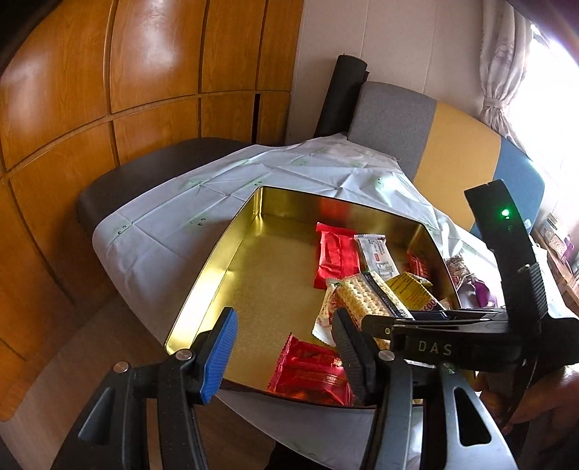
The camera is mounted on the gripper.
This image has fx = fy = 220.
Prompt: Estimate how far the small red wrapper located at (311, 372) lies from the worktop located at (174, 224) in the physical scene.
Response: 28.9 cm

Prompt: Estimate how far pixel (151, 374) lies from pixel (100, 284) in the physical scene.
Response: 90.3 cm

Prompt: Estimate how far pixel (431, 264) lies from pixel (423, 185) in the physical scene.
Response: 79.4 cm

